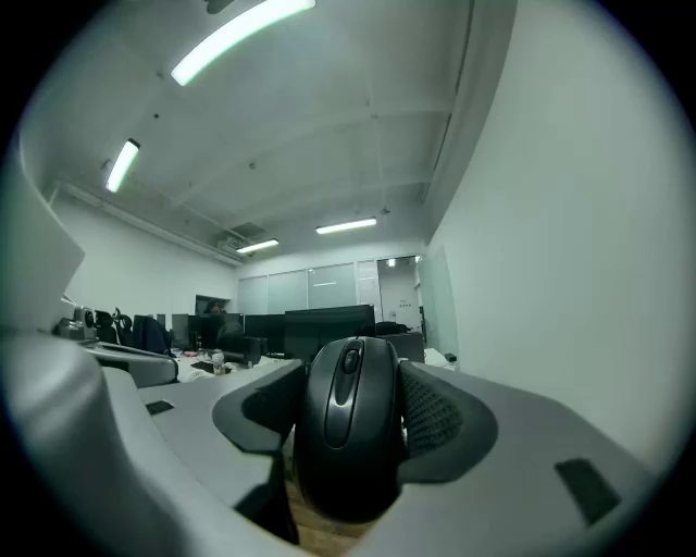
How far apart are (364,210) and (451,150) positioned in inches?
106.53

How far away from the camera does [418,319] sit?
3958mm

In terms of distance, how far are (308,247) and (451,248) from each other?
3.738 metres

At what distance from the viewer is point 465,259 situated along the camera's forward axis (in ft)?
6.818

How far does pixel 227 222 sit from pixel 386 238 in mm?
4642

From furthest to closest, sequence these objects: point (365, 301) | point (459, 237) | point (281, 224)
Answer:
point (281, 224)
point (365, 301)
point (459, 237)

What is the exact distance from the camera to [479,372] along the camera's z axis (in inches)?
68.64

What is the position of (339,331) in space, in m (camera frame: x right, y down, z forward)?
(-0.073, 0.352, 1.099)

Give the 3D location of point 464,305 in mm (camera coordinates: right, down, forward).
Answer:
(1743, 384, 2209)

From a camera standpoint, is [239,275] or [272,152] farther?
[239,275]

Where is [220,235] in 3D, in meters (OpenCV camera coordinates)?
(-4.410, -1.507, 4.635)

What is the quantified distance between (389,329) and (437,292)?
144.6 cm

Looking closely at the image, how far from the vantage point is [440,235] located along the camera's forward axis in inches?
113.06

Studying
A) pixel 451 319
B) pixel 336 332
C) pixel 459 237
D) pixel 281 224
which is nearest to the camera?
pixel 336 332

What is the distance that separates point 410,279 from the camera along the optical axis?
4.127 m

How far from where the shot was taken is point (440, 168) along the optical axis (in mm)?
2815

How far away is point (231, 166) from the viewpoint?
2.363 meters

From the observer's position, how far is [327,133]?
2.256m

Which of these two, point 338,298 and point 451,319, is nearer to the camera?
point 451,319

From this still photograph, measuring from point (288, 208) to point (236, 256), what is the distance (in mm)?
2767

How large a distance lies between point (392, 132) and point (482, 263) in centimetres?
263.1

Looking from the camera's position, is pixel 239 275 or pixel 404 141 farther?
pixel 239 275

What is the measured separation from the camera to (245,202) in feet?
12.004
